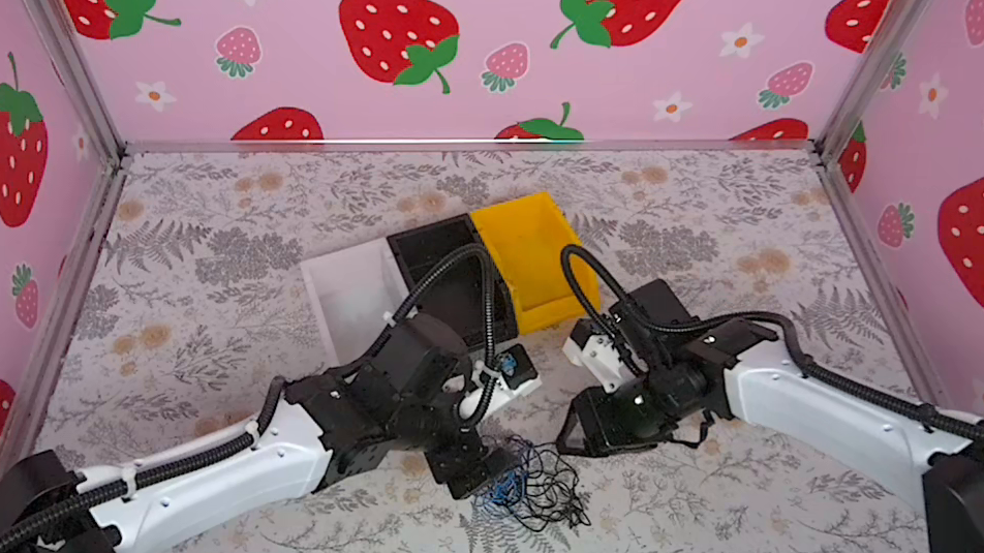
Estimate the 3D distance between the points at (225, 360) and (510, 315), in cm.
37.7
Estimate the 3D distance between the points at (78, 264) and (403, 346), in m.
0.72
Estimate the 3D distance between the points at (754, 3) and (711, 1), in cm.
6.3
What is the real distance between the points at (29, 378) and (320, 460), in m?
0.65
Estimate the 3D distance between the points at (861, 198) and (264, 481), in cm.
107.3
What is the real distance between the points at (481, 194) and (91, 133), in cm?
63.1
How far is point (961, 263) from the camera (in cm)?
96.8
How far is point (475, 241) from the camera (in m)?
1.02
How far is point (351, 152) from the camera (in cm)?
123.1
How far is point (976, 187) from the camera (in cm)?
94.1
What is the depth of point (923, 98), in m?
1.04
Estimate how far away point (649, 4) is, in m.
1.07
